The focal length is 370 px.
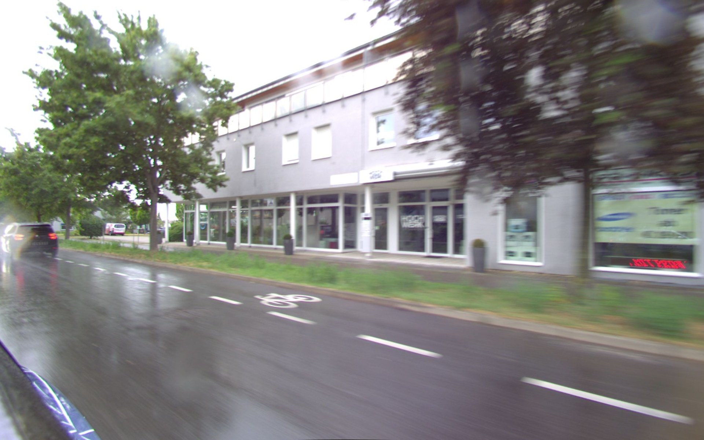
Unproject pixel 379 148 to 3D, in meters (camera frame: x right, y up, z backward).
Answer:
(1.36, 2.82, -15.16)

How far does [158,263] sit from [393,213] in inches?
401

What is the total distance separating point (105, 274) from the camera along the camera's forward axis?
11912 millimetres

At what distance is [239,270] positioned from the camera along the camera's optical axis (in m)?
11.1

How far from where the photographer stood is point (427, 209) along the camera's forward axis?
628 inches

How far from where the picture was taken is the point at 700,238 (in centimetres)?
876

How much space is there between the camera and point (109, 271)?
12772mm

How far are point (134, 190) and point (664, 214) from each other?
21.5 metres

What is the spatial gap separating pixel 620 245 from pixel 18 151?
3509 centimetres

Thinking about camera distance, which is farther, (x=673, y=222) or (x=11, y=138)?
(x=11, y=138)

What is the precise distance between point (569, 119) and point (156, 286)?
17498 mm

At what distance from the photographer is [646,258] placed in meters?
11.1

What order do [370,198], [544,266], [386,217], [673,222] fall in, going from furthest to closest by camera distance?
[386,217]
[370,198]
[544,266]
[673,222]

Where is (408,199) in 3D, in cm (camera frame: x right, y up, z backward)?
(299, 90, -1771)

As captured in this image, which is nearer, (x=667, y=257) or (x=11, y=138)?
(x=667, y=257)

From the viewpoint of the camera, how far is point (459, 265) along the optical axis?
13090mm

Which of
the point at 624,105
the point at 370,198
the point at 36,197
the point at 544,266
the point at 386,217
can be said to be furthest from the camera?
the point at 36,197

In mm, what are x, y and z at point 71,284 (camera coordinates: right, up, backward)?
(-7430, -1729, -9889)

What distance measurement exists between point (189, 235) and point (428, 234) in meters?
20.3

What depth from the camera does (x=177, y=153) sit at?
50.1ft

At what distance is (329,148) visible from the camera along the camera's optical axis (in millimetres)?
17008

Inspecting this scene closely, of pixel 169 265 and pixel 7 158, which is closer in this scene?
pixel 169 265

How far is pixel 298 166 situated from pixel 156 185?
6731 millimetres
